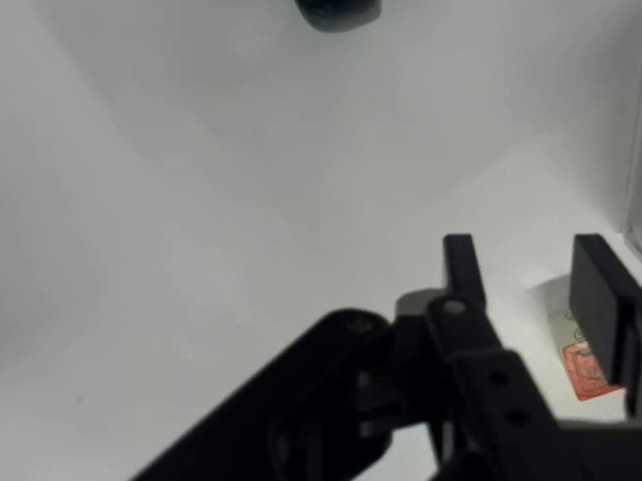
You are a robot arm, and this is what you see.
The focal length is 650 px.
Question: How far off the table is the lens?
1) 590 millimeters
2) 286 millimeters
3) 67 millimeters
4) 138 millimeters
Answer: 2

